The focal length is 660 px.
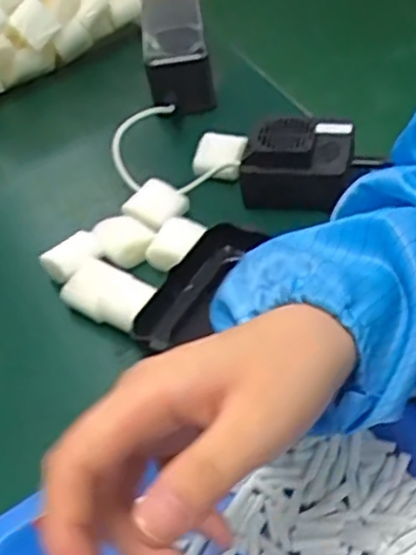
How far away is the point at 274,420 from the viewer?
210 mm

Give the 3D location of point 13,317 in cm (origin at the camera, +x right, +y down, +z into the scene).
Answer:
(-13.4, 2.9, 48.0)

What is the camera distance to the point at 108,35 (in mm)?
727

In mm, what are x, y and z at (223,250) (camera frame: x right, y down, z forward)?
(11, -17, 456)

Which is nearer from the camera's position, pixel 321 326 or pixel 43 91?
pixel 321 326

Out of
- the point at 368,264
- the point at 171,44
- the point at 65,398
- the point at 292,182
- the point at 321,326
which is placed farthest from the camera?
the point at 171,44

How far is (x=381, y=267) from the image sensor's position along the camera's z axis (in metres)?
0.28

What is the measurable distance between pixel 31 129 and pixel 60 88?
7.5 centimetres

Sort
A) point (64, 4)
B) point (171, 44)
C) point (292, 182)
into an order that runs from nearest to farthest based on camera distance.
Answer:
point (292, 182) < point (171, 44) < point (64, 4)

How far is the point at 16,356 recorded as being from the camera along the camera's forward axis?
1.480 ft

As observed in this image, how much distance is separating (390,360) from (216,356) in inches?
3.29

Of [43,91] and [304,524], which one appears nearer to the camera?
[304,524]

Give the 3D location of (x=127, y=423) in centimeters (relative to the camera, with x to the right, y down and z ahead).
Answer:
(-2.5, 4.6, 20.9)

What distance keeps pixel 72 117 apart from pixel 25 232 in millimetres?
144

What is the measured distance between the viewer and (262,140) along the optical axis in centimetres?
48.3

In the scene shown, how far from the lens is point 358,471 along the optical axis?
12.46 inches

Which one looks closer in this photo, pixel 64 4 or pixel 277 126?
pixel 277 126

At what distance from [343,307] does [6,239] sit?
372mm

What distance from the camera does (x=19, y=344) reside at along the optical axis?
1.506 feet

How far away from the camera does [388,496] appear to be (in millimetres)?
303

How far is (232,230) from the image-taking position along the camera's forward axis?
457 millimetres

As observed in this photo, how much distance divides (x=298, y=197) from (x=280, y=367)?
0.28 meters

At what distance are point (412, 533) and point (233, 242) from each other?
23.5 cm
